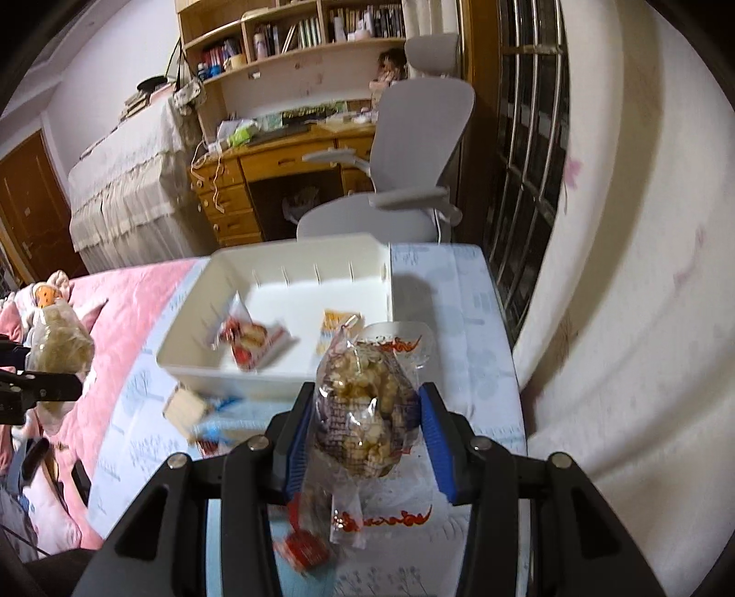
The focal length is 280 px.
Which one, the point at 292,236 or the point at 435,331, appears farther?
the point at 292,236

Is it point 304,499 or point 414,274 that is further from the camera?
point 414,274

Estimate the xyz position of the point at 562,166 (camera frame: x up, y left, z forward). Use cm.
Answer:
(29.5, -38.3, 40.0)

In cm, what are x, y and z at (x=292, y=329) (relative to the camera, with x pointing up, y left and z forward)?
(-2.1, 11.3, 40.6)

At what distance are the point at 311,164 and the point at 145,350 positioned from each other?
101.4 centimetres

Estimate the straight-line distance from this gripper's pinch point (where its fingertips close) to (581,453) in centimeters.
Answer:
18.4

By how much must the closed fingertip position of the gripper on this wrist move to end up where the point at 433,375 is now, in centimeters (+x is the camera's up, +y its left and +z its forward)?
(-3.7, -7.8, 20.5)

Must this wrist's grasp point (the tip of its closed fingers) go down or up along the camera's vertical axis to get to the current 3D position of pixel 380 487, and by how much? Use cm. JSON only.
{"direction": "down", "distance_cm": 13.9}

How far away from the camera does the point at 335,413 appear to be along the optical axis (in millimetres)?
98

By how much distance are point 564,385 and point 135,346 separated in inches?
36.66

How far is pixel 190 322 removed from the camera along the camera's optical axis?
1.169ft

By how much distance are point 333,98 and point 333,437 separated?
1.700 meters

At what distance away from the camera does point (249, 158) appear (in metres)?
1.065

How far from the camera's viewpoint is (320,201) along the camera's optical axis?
161.3cm

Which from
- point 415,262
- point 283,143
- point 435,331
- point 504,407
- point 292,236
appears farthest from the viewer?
point 292,236

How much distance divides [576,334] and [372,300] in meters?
0.292

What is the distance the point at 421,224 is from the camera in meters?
0.903

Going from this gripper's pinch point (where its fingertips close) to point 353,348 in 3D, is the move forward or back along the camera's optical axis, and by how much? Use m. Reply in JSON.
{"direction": "back", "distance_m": 0.020}

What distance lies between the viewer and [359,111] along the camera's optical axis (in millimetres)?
1232

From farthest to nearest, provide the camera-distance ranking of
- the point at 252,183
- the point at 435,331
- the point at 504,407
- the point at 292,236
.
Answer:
1. the point at 292,236
2. the point at 252,183
3. the point at 435,331
4. the point at 504,407

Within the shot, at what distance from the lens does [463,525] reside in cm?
21.2

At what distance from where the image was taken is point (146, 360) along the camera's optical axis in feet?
1.274

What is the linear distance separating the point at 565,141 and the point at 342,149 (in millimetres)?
860

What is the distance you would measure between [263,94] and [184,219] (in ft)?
2.834

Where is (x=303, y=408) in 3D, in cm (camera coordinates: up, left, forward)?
(-3.3, 2.3, 9.3)

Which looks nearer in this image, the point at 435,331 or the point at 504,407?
the point at 504,407

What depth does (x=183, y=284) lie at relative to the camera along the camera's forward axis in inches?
20.65
